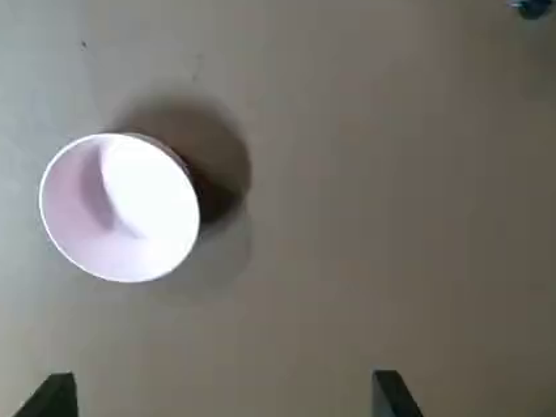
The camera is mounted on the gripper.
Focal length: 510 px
Question: Aligning with the pink bowl near (x=119, y=209). Lateral correction? Vertical correction in inches?
Answer: left by 4 inches / up by 1 inch

Question: how much further forward from the jaw tips to the pink bowl near (x=119, y=209)
[inches]
Answer: 11 inches

